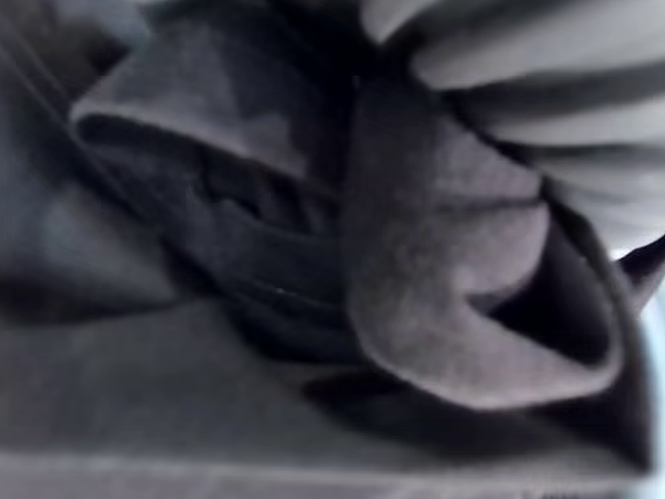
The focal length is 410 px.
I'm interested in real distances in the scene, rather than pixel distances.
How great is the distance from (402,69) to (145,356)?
7.3cm

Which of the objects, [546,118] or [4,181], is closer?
[546,118]

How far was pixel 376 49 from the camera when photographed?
7.6 centimetres

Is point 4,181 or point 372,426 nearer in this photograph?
point 372,426

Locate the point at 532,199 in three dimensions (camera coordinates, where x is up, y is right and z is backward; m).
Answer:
(0.009, 0.036, -0.073)

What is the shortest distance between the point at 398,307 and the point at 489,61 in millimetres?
48

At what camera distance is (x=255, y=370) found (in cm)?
7.9

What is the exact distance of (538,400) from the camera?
0.194ft

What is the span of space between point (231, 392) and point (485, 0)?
0.273 ft

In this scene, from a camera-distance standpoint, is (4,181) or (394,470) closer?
(394,470)

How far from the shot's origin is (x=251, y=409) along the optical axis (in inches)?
2.93

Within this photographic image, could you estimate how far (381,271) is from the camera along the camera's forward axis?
0.216 feet

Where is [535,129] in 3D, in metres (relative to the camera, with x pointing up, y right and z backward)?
(0.021, 0.035, -0.068)

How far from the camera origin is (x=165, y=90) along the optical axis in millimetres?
76

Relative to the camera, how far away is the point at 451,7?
0.07 meters

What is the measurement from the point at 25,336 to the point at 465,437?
8.5cm

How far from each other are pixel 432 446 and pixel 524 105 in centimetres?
6.0

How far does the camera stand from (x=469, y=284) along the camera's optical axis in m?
0.06

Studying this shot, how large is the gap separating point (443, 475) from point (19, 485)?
0.225ft

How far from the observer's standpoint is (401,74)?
74 mm

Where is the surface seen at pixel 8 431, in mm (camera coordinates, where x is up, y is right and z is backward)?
(-28, -49, -67)
